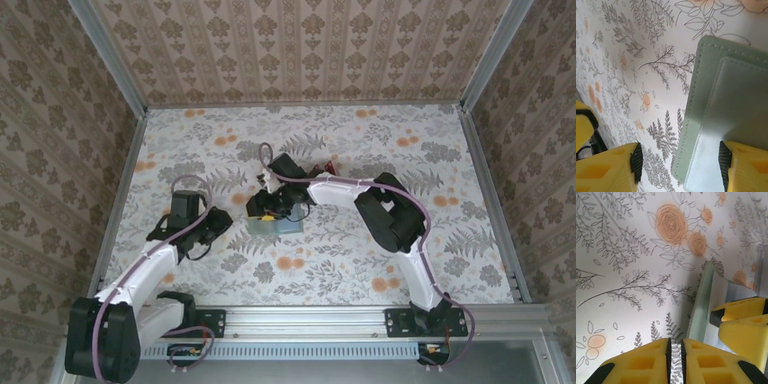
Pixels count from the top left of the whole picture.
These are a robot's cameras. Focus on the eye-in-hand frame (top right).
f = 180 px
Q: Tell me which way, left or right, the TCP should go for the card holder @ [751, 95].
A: Right for the card holder @ [751, 95].
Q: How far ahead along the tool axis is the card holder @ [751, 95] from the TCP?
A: Roughly 0.8 centimeters ahead of the tips.
